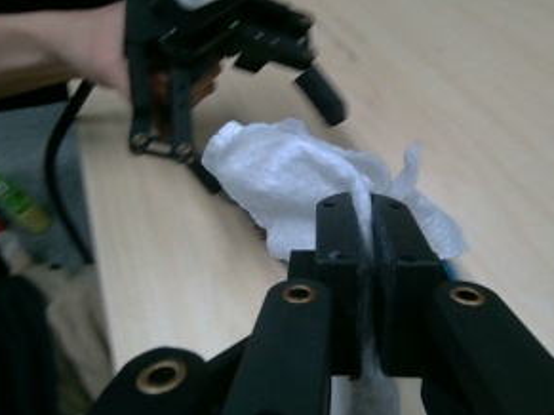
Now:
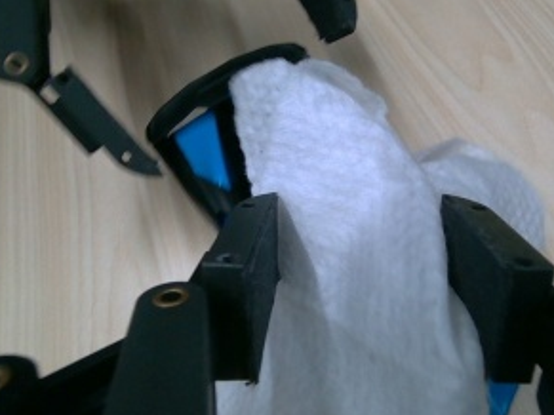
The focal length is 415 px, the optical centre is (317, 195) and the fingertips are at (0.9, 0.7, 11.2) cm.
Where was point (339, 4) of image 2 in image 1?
[335, 106]
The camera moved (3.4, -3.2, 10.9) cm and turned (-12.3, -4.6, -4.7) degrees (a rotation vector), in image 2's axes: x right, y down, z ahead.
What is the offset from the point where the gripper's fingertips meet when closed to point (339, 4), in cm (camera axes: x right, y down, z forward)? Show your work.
Same point in image 1: (335, 106)
Lens distortion: small
Without the rotation = (335, 106) rotated by (12.3, 4.6, 4.7) degrees = (383, 9)
Shift in x = 383 - 339 = 44 px
Pixels from centre = 383 - 317 = 66 px
Depth = (focal length · move right - pixels from centre · move ahead) / shift = (415 · 3.4 - 66 · 10.9) / 44 = (1411 - 719.4) / 44 = 691.6 / 44 = 15.7 cm
Right of the camera = (x - centre x) · depth / focal length = (339 - 317) · 15.7 / 415 = 0.8 cm
Down from the camera = (y - centre y) · depth / focal length = (4 - 195) · 15.7 / 415 = -7.2 cm
Offset = (right, down, depth) - fingertips = (0.8, -7.2, 15.7) - (0.9, 0.7, 11.2) = (-0.1, -7.9, 4.5) cm
Between the fingers? no
